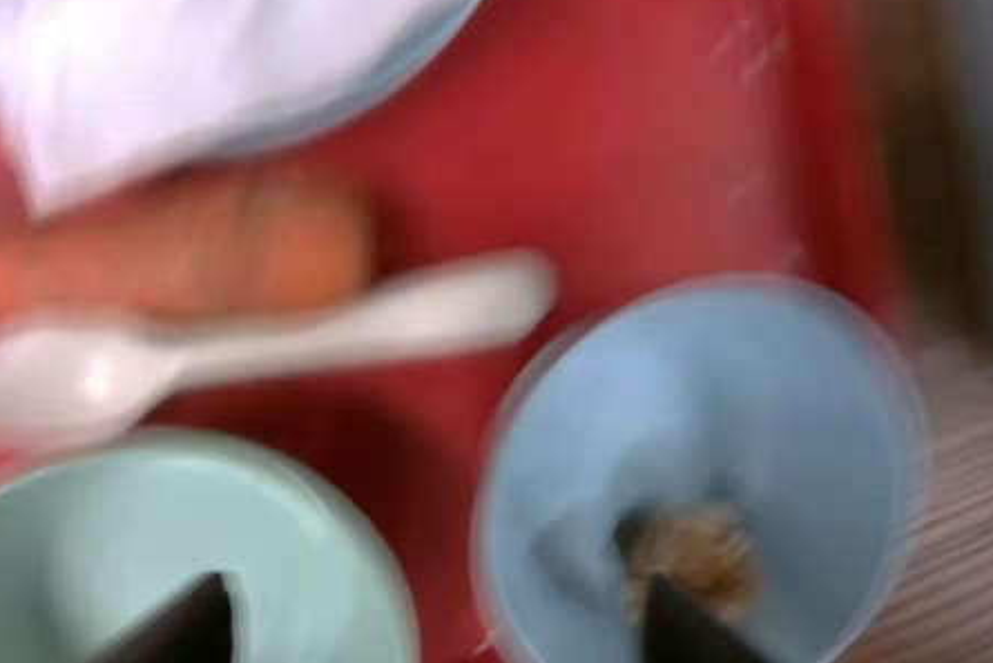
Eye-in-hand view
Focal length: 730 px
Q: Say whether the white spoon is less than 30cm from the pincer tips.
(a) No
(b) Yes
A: b
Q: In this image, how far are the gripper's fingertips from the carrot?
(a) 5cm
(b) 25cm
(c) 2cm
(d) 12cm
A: d
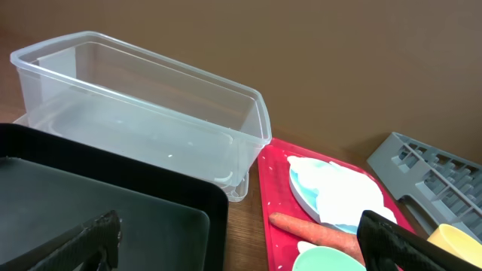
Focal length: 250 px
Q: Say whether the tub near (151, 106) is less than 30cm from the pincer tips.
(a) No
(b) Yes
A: b
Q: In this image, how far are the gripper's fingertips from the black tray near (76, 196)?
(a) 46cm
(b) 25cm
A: b
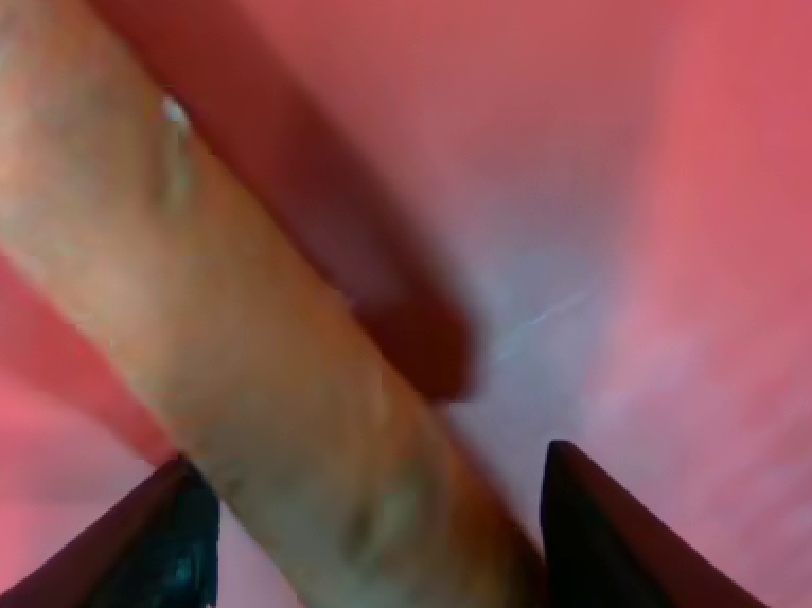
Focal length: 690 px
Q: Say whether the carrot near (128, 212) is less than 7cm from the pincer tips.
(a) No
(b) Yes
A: b
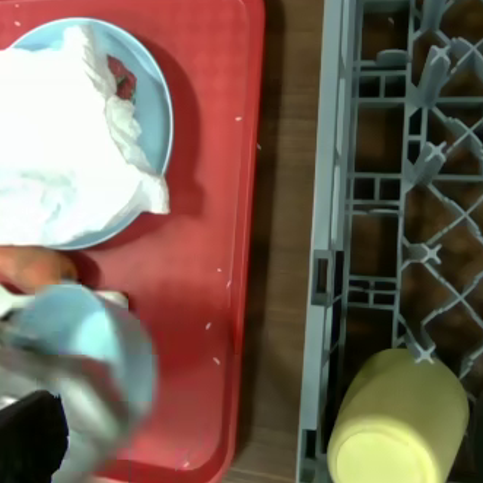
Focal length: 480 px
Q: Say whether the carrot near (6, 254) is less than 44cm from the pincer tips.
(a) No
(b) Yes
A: b
